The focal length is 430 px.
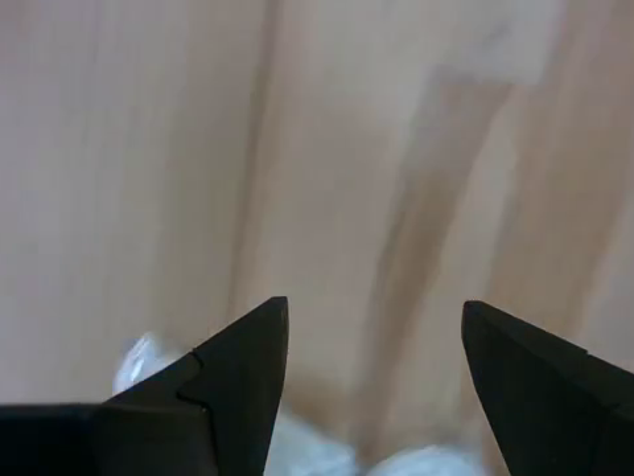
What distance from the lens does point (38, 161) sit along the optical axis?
6.33 inches

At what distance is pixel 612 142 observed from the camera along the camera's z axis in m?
0.156

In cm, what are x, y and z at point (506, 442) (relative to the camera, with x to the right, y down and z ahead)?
(3.8, 4.1, 8.3)

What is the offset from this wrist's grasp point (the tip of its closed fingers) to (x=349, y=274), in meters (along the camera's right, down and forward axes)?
(-0.003, -0.006, 0.059)

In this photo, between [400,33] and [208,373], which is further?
[400,33]

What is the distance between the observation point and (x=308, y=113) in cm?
15.6

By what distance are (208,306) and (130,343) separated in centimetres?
3.6

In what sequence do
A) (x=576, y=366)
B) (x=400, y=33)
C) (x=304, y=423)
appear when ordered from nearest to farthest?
(x=576, y=366) < (x=400, y=33) < (x=304, y=423)

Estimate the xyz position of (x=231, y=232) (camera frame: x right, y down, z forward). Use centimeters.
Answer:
(-3.2, -0.2, 16.5)

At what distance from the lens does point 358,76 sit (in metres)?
0.153

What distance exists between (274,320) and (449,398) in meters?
0.120

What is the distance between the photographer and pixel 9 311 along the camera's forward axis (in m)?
0.173

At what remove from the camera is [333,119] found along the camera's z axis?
15.6 cm

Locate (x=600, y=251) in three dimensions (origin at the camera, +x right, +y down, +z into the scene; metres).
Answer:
(0.113, 0.006, 0.164)

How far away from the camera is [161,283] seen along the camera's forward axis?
0.556 feet

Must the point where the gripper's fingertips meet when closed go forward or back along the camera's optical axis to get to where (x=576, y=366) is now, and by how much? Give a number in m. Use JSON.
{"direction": "back", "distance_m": 0.041}

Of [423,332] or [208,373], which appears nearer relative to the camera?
[208,373]

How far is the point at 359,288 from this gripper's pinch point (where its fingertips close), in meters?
0.060

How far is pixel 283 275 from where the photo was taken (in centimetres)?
16.8

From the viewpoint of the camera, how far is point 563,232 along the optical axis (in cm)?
16.3

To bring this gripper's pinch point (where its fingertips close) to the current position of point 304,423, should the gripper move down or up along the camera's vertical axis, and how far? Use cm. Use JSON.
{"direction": "down", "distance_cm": 5.9}

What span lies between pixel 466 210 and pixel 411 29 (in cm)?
6.9

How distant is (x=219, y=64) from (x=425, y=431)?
169 millimetres

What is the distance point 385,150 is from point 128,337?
0.125 meters

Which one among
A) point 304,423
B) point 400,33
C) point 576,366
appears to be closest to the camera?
point 576,366

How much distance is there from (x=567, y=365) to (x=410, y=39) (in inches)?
4.84
